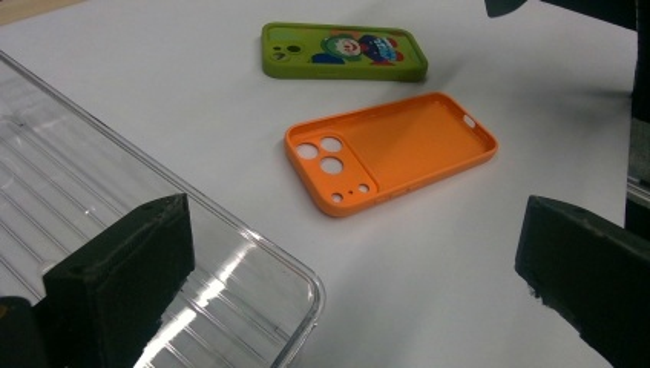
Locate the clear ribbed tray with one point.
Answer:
(86,190)

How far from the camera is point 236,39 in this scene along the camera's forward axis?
317mm

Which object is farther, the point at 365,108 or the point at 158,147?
the point at 365,108

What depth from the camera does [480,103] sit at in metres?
0.301

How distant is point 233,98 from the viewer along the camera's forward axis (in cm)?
26.4

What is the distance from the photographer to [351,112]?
10.10 inches

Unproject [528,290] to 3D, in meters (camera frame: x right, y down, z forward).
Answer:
(0.120, 0.063, 0.195)

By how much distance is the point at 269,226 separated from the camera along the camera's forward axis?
199 millimetres

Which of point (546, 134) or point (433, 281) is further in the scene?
point (546, 134)

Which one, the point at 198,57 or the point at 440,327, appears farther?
the point at 198,57

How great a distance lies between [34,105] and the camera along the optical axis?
0.767 ft

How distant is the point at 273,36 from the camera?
30.7 centimetres

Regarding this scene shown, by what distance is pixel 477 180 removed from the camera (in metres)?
0.243

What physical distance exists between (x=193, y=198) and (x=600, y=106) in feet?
1.259

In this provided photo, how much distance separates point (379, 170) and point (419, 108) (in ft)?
0.279

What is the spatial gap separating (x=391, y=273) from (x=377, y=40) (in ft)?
0.771

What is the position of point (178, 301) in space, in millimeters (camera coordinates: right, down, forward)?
(-73, 59, 166)

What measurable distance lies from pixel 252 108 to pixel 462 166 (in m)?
0.164
